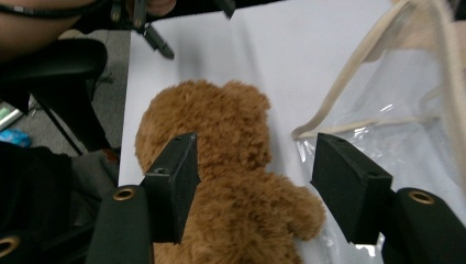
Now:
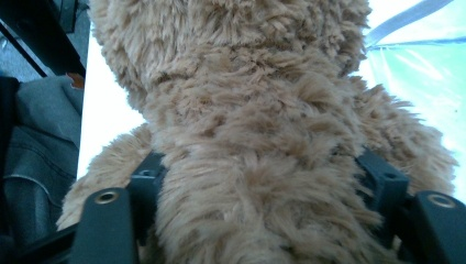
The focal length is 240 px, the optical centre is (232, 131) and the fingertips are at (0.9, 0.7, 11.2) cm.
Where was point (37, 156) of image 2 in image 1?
[87, 211]
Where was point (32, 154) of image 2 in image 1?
[84, 209]
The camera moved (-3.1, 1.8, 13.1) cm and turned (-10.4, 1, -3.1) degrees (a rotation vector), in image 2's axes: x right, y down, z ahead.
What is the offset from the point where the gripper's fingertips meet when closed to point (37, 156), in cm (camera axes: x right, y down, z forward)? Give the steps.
Match in image 1: (87, 211)
Lens distortion: small
Corrected for the turn = (87, 211) rotated by (10.4, -1, 3.1) degrees = (84, 158)
Shift in x = 84 − 37 = 47 px
Pixels from centre = 84 − 232 = -148 px
Depth = (focal length × move right − pixels from centre × move ahead) / shift = (240 × (-3.1) − (-148) × 13.1) / 47 = (-744 − (-1938.8)) / 47 = 1194.8 / 47 = 25.4 cm
Right of the camera ≈ -20.9 cm
Down from the camera ≈ 2.7 cm
Offset = (right, down, depth) − fingertips = (-20.9, 2.7, 25.4) − (0.9, 0.7, 11.2) = (-21.8, 2.0, 14.2) cm
Would closing now pinch that exact spot? no
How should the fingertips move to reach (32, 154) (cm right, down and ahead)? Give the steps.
Match in image 1: (84, 209)
Lens distortion: small
Corrected for the turn = (84, 209) rotated by (10.4, -1, 3.1) degrees = (81, 156)
Shift in x = 81 − 32 = 49 px
Pixels from centre = 81 − 232 = -151 px
Depth = (focal length × move right − pixels from centre × move ahead) / shift = (240 × (-3.1) − (-151) × 13.1) / 49 = (-744 − (-1978.1)) / 49 = 1234.1 / 49 = 25.2 cm
Right of the camera ≈ -21.3 cm
Down from the camera ≈ 2.4 cm
Offset = (right, down, depth) − fingertips = (-21.3, 2.4, 25.2) − (0.9, 0.7, 11.2) = (-22.2, 1.7, 14.0) cm
Would closing now pinch that exact spot? no
